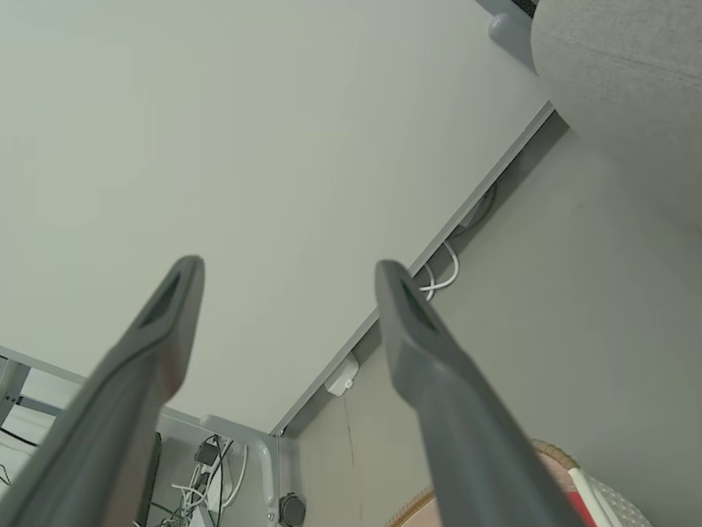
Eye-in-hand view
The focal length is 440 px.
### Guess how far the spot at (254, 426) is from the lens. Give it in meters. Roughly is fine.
1.02 meters

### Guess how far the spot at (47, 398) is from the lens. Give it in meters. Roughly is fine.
1.73 meters

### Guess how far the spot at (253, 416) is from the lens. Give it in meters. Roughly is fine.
1.00 meters

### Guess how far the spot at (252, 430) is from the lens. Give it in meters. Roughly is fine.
1.02 meters

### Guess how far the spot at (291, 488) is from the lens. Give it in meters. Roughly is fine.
1.00 meters

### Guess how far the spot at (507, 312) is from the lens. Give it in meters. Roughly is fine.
0.73 meters

